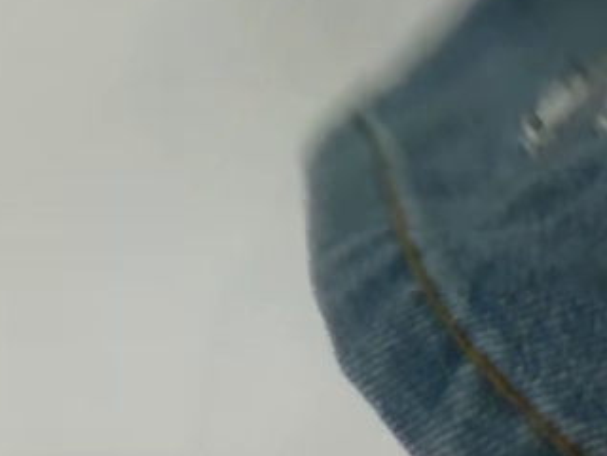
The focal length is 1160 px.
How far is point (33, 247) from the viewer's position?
273mm

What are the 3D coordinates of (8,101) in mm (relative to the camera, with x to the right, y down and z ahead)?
(-67, -29, 264)

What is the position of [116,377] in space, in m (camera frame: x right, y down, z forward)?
(-0.045, 0.036, 0.283)

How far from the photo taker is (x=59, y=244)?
0.898 feet

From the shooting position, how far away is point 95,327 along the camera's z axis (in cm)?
27.9

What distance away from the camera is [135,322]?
0.278 metres

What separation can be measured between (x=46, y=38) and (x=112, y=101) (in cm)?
2.0

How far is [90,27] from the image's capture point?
0.258m

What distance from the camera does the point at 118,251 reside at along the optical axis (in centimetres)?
27.3

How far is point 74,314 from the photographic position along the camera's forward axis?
278 mm

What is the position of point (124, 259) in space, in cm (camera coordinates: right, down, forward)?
(-4.2, 0.7, 27.4)

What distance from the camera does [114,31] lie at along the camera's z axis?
0.258 meters

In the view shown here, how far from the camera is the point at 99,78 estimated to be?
0.855 feet
